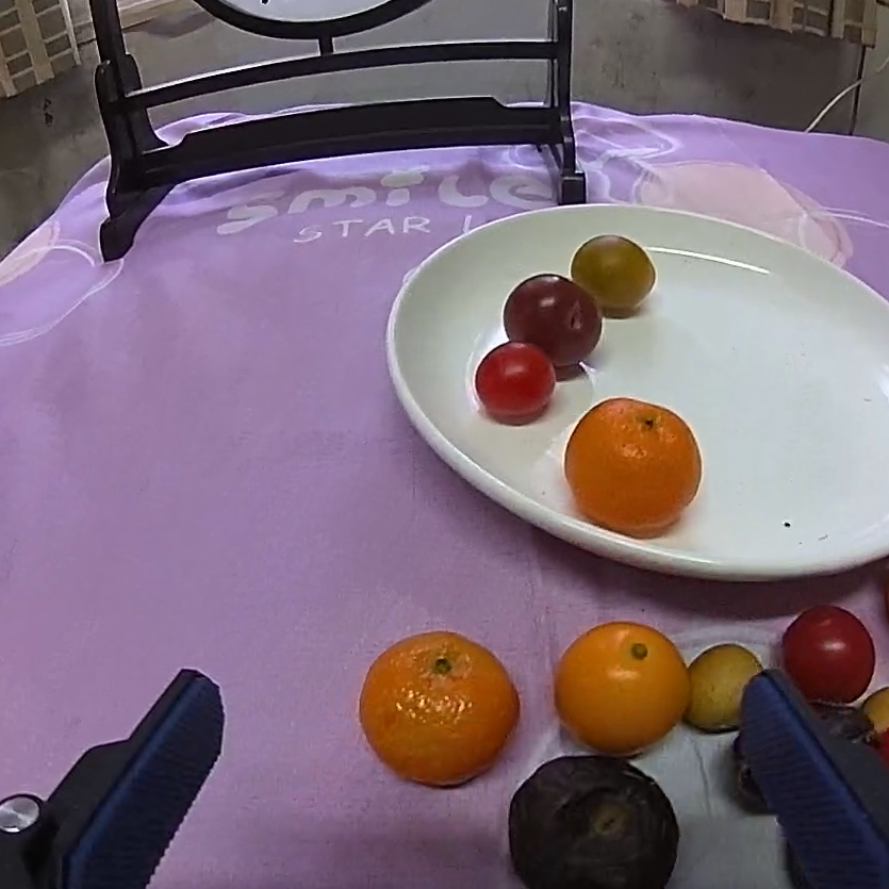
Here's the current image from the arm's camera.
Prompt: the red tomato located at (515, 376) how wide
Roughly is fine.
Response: 3 centimeters

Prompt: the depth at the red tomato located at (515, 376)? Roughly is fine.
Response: 25 centimeters

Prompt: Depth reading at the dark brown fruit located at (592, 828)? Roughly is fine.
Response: 14 centimeters

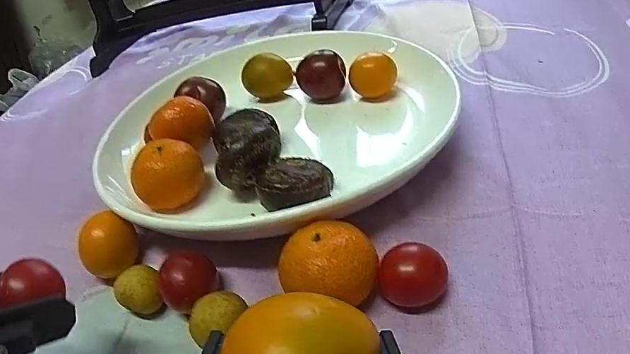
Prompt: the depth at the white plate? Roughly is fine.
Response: 27 centimeters

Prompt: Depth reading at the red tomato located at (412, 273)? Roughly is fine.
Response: 18 centimeters

